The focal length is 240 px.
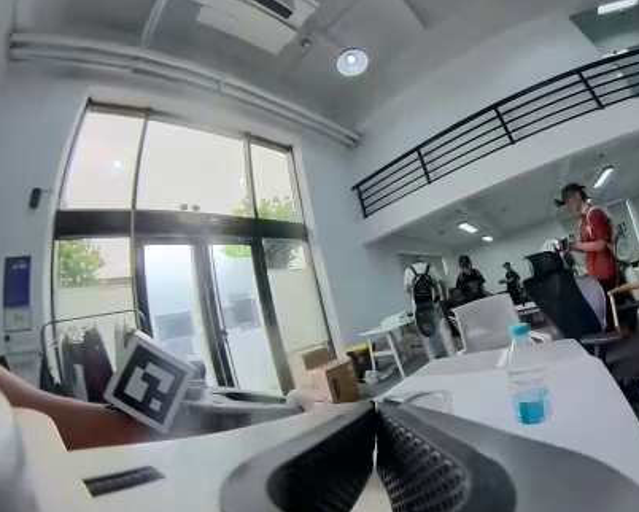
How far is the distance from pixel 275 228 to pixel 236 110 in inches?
82.00

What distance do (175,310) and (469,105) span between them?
5.33m

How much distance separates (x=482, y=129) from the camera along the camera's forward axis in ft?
10.37

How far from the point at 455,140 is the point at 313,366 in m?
4.26

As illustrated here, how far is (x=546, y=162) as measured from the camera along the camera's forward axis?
2.36m

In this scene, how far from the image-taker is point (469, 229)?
4.75m

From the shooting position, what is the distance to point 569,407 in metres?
0.26

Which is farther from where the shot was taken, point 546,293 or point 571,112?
point 571,112

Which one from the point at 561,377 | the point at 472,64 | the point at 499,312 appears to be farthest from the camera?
the point at 472,64

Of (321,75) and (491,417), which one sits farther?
(321,75)

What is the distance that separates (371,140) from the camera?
15.998ft

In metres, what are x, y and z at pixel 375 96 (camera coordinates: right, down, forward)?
(1.063, -3.517, 4.689)

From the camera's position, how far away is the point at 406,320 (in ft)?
10.25

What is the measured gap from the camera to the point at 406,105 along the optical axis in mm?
4230

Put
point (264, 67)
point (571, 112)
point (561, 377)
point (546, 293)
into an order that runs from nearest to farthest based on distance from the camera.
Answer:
point (561, 377) < point (546, 293) < point (571, 112) < point (264, 67)

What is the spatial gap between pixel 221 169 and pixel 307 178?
1.45 meters

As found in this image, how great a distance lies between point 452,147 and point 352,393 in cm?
421.0

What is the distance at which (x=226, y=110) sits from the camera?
3646 mm

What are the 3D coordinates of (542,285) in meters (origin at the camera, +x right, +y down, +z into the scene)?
(1.347, 0.157, 1.056)

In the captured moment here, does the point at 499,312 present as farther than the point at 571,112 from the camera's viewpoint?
No

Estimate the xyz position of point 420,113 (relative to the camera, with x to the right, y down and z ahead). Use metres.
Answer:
(1.783, -2.782, 3.993)

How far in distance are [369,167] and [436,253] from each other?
2.98 metres

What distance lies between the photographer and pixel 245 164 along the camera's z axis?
4002 millimetres
